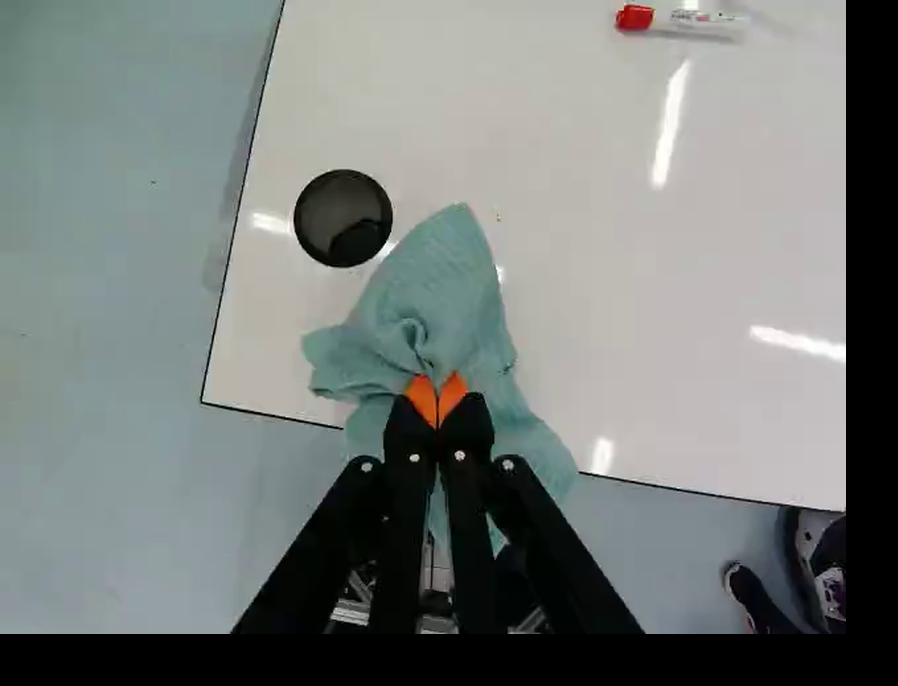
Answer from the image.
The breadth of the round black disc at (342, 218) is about 9.0cm.
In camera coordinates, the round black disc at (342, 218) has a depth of 28.9cm.
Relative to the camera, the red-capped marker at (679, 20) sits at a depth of 27.4cm.
